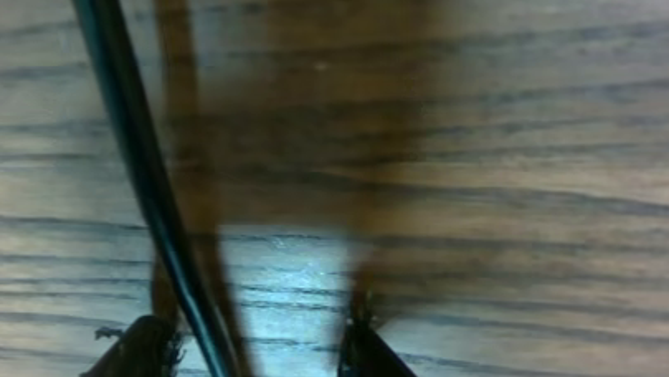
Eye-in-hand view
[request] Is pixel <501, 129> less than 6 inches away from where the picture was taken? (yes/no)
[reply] yes
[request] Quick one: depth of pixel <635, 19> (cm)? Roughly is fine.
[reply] Somewhere near 8 centimeters.
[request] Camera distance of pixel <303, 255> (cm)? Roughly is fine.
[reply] It's 9 centimeters away.
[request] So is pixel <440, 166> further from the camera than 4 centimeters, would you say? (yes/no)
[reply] yes
